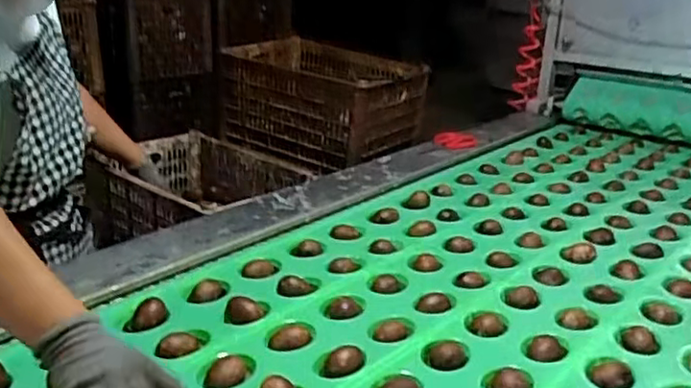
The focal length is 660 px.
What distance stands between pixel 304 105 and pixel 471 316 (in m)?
0.78

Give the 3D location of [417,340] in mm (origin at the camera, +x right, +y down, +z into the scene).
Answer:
(89, 179, 811)

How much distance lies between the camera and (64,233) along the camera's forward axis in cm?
96.2

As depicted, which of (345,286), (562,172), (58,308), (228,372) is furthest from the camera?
(562,172)

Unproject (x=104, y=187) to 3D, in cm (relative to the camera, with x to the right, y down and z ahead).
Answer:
(-49.4, -1.3, 135.9)

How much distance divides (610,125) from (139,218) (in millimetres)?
1264

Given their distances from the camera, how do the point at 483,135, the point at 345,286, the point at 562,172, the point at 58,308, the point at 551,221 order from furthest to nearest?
the point at 483,135, the point at 562,172, the point at 551,221, the point at 345,286, the point at 58,308

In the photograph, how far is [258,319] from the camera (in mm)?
849

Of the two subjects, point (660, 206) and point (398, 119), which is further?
point (398, 119)

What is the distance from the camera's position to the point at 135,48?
1787 mm

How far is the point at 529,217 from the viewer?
1.23 m

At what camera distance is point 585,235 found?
45.25 inches

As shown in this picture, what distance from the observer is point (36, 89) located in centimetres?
84.3

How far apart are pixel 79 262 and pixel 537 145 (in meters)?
1.18

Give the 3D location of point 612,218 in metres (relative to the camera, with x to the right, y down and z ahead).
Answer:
(0.495, 0.045, 1.231)

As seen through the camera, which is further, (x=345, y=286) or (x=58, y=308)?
(x=345, y=286)

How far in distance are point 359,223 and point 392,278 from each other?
0.21 m

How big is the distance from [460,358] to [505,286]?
208mm

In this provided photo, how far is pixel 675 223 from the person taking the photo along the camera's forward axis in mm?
1210

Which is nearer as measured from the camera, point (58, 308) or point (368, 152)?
point (58, 308)

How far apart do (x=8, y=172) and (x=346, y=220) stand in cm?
53.9

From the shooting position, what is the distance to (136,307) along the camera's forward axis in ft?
2.77

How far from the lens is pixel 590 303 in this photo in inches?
36.19
